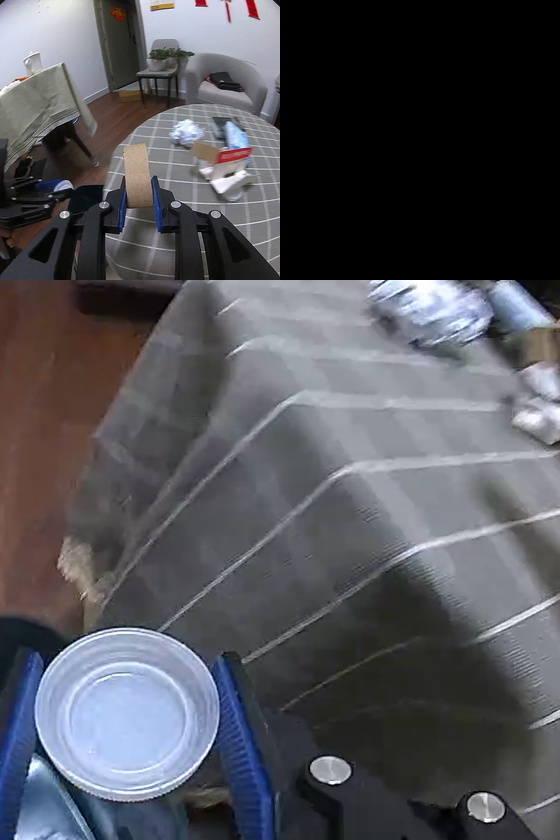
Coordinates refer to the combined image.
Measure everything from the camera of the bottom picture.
Of the two, the surface at (368, 597) and the surface at (352, 743), which is closest to the camera?
surface at (368, 597)

Compute the norm of the vector from the surface at (452, 440) to the surface at (415, 835). In cm, please. A rough figure will do. Number only.
17

What is the distance between the camera and the surface at (452, 440)? In cm, please. A rough figure will do. Number only.
21

How far back from the lens is the surface at (415, 835)? In cm, please. A rough figure will do. Number only.
8

Range to the surface at (441, 325)? In cm, please. A rough figure will do. Number only.
25

i need the depth for the surface at (395, 713)
In cm, please. A rough figure will do. Number only.
21

What's the distance from my viewpoint to the surface at (58, 493)? In cm, please. A rough figure will do. Number only.
77

